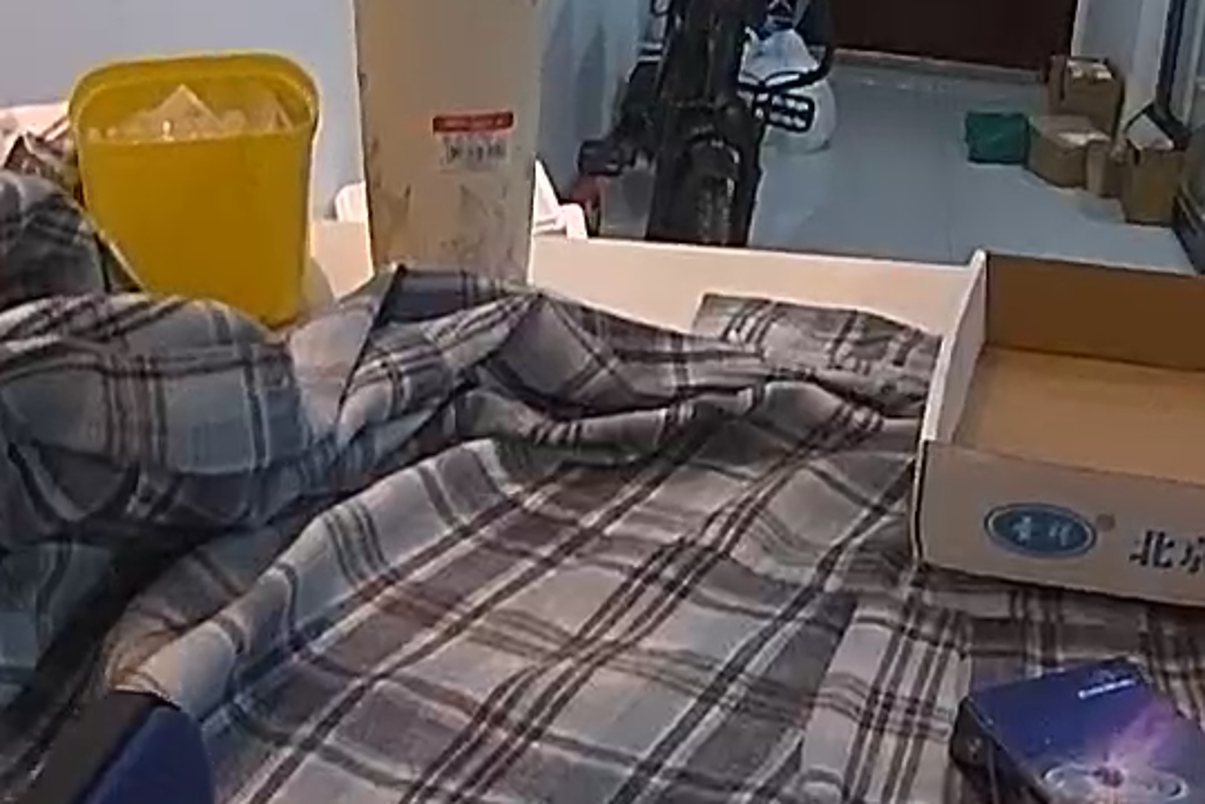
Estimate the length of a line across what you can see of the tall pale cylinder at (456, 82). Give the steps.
True size ≈ 7.1 cm
Edges: (358, 76), (538, 88)
Apparent size = √((538 − 358)² + (88 − 76)²) = 180 px
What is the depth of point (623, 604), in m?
0.376
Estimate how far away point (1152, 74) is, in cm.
337.1
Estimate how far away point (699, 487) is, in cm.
43.9
